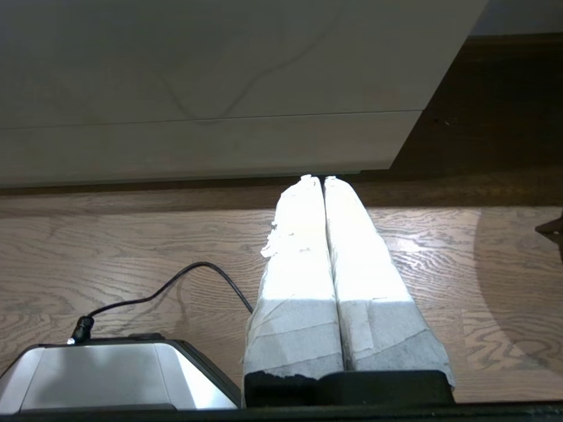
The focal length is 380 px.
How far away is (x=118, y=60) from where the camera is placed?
1.643 feet

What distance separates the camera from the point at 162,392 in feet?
1.90

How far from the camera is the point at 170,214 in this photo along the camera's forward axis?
3.001ft

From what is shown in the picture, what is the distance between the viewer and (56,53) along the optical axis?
0.49 metres

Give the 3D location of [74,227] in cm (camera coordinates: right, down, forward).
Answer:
(-50.0, 3.9, 92.3)

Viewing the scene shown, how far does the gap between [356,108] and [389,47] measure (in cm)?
15.1

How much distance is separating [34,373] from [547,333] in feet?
3.21

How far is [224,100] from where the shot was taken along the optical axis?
1.950 feet

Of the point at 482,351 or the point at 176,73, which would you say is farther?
the point at 482,351

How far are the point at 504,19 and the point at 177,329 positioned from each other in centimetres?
106.7

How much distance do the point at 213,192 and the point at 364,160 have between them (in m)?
0.36

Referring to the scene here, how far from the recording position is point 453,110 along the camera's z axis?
3.085 ft

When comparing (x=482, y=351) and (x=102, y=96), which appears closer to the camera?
(x=102, y=96)

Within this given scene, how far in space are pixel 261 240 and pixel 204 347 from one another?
0.875ft

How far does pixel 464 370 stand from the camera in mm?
780

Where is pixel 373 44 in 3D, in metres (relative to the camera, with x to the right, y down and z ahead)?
(0.118, -0.212, 0.478)

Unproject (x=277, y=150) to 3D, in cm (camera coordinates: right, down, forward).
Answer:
(-0.8, -12.3, 76.9)

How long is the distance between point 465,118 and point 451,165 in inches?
5.30

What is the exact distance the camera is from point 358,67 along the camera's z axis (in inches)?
20.48

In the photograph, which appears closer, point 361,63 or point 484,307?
point 361,63

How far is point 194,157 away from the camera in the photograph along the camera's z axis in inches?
31.15
